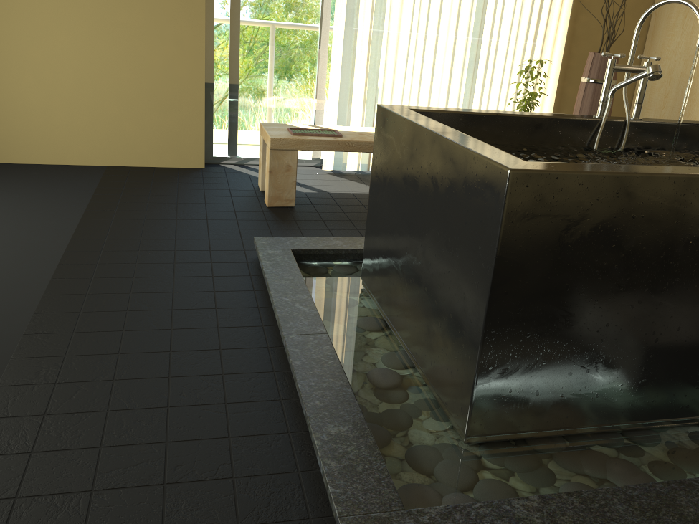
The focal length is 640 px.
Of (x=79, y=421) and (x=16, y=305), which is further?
(x=16, y=305)

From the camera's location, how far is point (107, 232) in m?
3.01

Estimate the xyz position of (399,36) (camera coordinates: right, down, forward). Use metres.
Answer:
(0.34, -1.55, 4.34)

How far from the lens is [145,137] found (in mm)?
4231

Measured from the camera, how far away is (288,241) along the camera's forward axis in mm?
2854

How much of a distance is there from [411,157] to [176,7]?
2695 mm

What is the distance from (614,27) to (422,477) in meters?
3.55

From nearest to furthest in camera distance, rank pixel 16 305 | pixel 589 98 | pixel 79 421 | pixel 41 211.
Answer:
1. pixel 79 421
2. pixel 16 305
3. pixel 41 211
4. pixel 589 98

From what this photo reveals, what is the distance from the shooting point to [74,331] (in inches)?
82.5

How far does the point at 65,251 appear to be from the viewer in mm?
2740

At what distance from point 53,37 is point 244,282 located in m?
2.41

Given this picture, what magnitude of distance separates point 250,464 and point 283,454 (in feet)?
0.29

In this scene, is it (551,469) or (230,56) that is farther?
(230,56)

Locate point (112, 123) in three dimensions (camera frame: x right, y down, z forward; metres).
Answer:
(-1.55, -0.91, 4.15)

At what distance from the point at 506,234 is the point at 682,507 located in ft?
2.34

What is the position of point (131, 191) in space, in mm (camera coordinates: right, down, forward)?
(-1279, -417, 3717)

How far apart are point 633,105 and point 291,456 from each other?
14.7 ft

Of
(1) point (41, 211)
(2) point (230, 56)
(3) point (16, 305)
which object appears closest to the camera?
(3) point (16, 305)

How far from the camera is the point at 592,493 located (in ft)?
4.70

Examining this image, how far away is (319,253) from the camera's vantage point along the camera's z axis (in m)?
2.81

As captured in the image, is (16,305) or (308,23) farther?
(308,23)

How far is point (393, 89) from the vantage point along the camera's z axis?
14.6ft

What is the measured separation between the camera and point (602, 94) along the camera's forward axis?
8.22 ft
